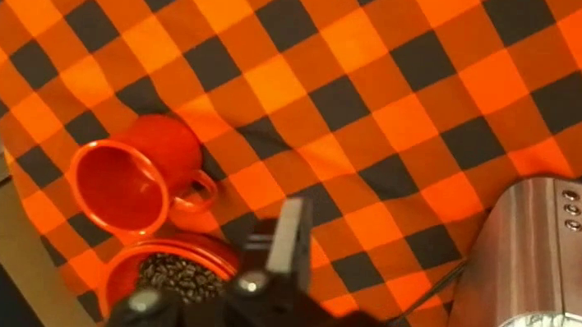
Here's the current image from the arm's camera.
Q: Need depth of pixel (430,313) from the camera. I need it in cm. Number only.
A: 59
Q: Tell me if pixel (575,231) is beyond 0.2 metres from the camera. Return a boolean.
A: True
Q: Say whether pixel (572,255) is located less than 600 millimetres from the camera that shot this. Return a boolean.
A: True
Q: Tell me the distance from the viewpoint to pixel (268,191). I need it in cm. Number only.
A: 59
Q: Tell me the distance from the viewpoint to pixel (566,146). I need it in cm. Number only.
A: 47
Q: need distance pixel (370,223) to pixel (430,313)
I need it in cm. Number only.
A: 12
